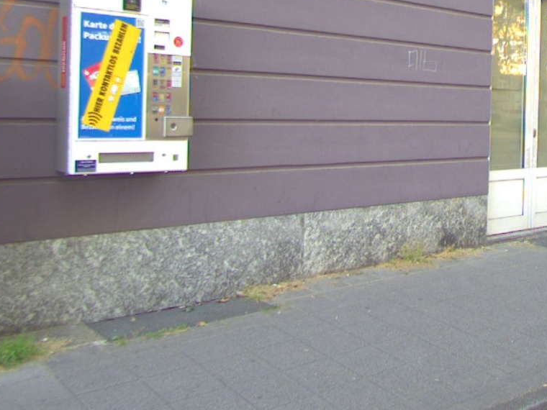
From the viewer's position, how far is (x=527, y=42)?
21.8 ft

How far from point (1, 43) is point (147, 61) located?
733 mm

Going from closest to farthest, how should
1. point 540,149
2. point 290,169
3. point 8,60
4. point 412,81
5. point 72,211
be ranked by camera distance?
point 8,60 → point 72,211 → point 290,169 → point 412,81 → point 540,149

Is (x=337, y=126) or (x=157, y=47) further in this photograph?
(x=337, y=126)

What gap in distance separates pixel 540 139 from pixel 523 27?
114 cm

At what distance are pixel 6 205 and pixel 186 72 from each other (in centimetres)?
115

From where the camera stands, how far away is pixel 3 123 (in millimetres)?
4095

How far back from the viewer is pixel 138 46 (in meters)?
4.15

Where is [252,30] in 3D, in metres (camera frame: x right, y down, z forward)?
(-0.14, -1.13, 4.83)

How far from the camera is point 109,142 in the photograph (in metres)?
4.14

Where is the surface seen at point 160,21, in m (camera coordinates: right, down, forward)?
(-0.63, -1.01, 4.20)

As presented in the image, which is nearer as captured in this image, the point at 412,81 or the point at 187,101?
the point at 187,101

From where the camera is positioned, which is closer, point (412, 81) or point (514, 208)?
point (412, 81)

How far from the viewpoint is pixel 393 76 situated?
219 inches

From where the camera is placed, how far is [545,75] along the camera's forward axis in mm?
6896

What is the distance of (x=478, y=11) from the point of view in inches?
236

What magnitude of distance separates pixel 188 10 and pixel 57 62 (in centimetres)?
77

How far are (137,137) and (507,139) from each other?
12.8 feet

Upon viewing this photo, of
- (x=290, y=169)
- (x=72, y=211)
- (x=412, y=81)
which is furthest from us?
(x=412, y=81)

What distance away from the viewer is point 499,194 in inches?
260

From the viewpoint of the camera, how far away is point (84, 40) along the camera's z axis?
3992mm

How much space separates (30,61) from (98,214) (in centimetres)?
91

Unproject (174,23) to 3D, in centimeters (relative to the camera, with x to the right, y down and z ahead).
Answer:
(-57, -102, 425)
